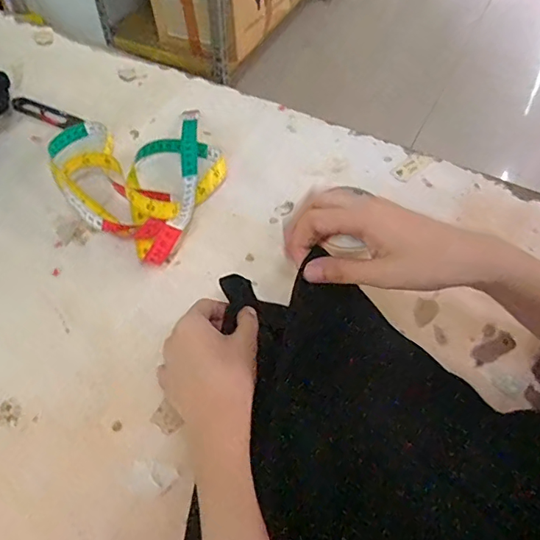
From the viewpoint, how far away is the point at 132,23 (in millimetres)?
1695

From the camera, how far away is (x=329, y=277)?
34.1 centimetres

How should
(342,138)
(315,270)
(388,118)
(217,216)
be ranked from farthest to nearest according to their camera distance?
(388,118)
(342,138)
(217,216)
(315,270)

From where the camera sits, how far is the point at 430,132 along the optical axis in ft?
7.697

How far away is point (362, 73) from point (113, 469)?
88.54 inches

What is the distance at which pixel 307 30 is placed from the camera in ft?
7.079

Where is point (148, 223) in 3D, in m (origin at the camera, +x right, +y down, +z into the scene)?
(-0.123, -0.048, 0.504)

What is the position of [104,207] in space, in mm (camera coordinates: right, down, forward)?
(-178, -67, 530)

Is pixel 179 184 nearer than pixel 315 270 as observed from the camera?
No

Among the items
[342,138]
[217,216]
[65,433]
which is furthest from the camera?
[342,138]

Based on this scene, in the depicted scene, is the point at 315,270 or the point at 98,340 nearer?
the point at 315,270

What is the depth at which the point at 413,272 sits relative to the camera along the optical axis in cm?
32.7

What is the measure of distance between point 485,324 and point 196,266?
0.273m

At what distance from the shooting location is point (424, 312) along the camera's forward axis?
1.471ft

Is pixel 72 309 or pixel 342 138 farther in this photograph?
pixel 342 138

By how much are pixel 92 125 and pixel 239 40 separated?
117.4cm

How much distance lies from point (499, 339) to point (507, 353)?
0.045 ft

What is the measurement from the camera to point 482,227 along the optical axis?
1.681 feet

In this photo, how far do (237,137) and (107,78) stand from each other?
0.725 feet

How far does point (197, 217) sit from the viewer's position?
519 mm

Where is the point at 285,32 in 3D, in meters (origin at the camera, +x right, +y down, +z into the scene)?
(0.064, -1.006, 2.096)

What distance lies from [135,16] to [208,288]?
60.20 inches

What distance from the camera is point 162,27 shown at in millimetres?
1640
